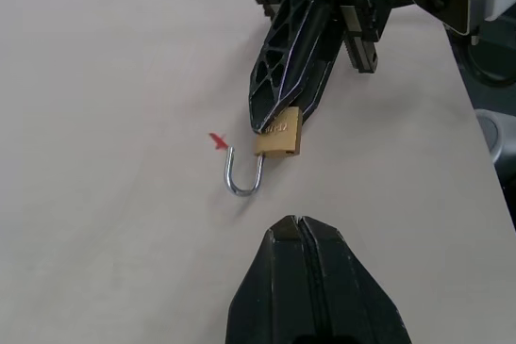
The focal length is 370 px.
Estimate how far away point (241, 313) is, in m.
0.067
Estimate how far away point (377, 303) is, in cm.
6.7
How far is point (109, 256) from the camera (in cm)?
16.6
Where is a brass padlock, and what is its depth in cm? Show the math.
Pixel: (279, 139)
Edge pixels: (276, 158), (280, 113)
Size in pixels = √((280 − 276)² + (158 − 113)²) = 45 px
True size ≈ 2.1 cm
Depth = focal length × true size / size in pixels = 370 × 2.1 / 45 = 17.3 cm
